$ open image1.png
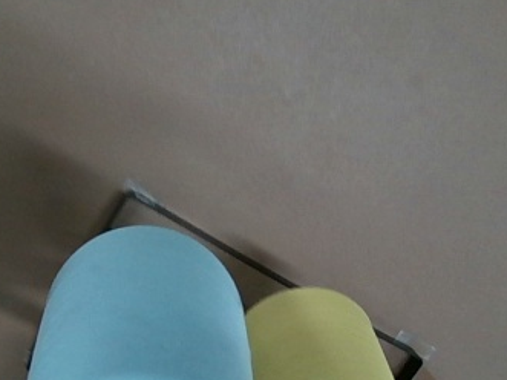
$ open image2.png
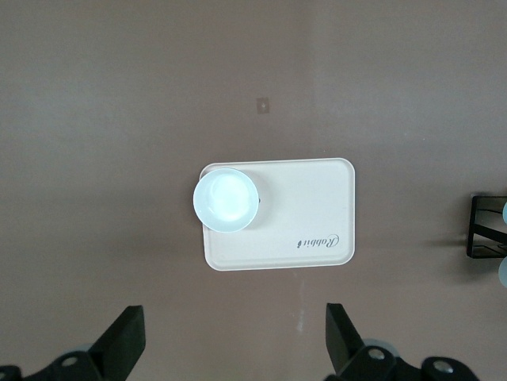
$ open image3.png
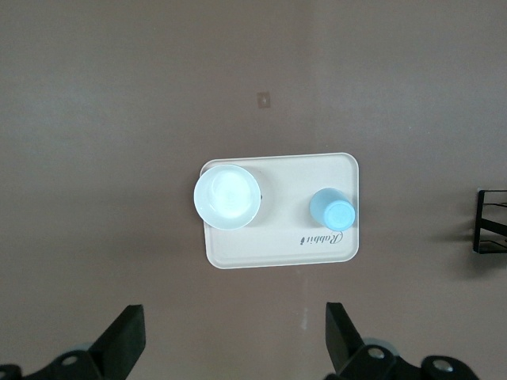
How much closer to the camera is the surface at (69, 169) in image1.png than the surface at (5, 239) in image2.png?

280 millimeters

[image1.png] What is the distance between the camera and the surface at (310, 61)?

354 millimeters

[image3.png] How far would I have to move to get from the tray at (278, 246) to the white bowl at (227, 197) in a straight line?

143 millimeters

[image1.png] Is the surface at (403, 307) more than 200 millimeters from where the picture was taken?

Yes

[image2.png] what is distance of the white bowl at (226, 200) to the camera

596 millimeters

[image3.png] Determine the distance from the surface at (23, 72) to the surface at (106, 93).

153 millimeters

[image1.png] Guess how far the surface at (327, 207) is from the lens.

377 millimeters

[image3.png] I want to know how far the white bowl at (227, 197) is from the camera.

584 millimeters

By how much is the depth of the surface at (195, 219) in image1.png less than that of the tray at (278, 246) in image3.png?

258 millimeters

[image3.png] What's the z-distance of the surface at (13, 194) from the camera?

593 millimeters

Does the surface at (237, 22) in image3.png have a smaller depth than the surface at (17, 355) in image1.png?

No

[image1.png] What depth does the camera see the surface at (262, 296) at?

382 millimeters

